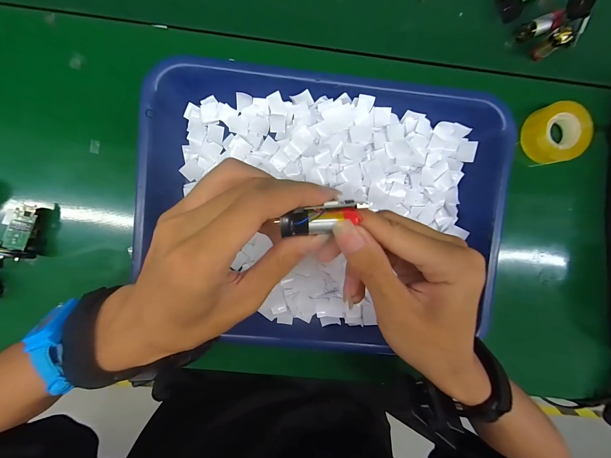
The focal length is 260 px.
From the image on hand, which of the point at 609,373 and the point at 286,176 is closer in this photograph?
the point at 286,176

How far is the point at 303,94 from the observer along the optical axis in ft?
0.783

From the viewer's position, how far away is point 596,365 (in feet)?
1.014

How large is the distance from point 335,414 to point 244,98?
0.376 meters

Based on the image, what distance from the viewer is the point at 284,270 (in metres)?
0.153

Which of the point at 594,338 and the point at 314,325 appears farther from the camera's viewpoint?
the point at 594,338

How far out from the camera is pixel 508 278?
0.992ft

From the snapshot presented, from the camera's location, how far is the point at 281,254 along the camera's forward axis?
150mm

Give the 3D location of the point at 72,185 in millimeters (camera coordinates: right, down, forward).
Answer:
(-437, -81, 489)

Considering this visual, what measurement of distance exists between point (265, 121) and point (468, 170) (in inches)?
8.27

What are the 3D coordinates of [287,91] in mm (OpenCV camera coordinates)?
(-17, -125, 240)

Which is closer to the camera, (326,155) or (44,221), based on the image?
(326,155)

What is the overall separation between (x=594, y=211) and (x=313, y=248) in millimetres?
350

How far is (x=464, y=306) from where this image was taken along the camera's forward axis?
0.139m

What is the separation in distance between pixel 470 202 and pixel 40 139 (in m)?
0.643

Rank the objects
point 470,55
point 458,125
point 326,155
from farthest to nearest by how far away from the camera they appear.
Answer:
point 470,55
point 458,125
point 326,155

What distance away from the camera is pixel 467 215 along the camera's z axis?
0.879 feet

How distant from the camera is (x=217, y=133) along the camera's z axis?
0.259 meters

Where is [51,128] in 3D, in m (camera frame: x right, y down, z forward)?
(-0.429, -0.169, 0.440)

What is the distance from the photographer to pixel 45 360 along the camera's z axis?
163 millimetres

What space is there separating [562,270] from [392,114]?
248mm

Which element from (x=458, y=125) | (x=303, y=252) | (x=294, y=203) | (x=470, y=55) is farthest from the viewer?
(x=470, y=55)

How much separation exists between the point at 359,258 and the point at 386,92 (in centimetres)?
17.2
